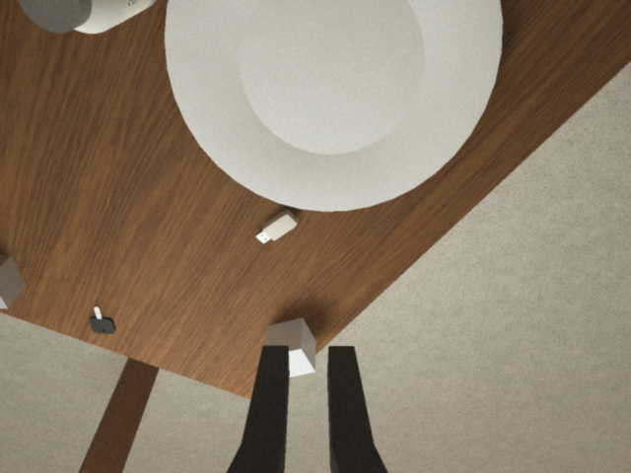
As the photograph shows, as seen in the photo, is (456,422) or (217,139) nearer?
(217,139)

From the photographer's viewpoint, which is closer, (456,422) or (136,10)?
(136,10)

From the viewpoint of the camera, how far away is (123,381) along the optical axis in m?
1.413

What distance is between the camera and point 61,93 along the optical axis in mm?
341

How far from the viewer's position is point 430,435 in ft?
7.555

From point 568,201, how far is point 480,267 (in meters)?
0.362

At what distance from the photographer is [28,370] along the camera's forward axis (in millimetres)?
1970

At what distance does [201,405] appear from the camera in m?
2.143

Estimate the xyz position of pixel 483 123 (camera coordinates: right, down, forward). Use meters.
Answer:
(0.142, -0.095, 0.353)

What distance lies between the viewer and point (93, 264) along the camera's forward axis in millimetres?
456

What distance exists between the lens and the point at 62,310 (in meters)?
0.503

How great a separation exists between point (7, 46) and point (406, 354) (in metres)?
1.803

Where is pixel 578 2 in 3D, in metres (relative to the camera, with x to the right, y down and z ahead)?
(0.187, -0.167, 0.297)

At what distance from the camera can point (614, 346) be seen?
181.5cm

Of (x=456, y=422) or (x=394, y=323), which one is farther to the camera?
(x=456, y=422)

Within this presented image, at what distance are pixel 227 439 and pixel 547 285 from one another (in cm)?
185.4

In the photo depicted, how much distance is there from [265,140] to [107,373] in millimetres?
2017
